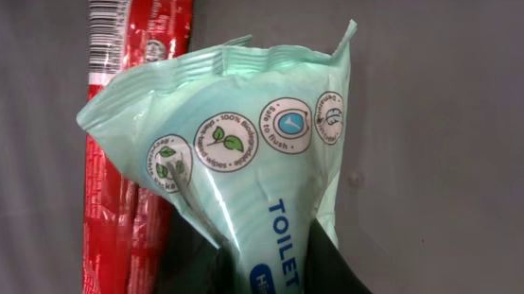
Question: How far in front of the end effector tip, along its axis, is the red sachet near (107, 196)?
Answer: 14 mm

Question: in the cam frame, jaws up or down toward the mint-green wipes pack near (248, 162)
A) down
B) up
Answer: B

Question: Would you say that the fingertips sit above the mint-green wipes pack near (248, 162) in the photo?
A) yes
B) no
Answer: B

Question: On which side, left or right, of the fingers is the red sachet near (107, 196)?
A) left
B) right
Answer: A

